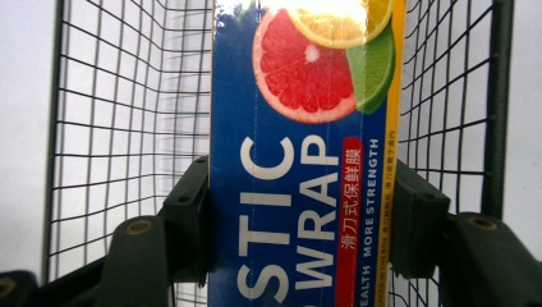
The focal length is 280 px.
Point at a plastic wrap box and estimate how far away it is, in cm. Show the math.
Location: (301, 159)
Endpoints: (211, 151), (394, 155)
Apparent size = √((394 − 211)² + (155 − 151)²) = 183 px
Physical size ≈ 4.4 cm
Depth = focal length × physical size / apparent size = 280 × 4.4 / 183 = 6.7 cm
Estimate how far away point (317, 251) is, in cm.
6.6
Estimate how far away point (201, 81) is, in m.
0.174
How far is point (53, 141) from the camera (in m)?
0.102
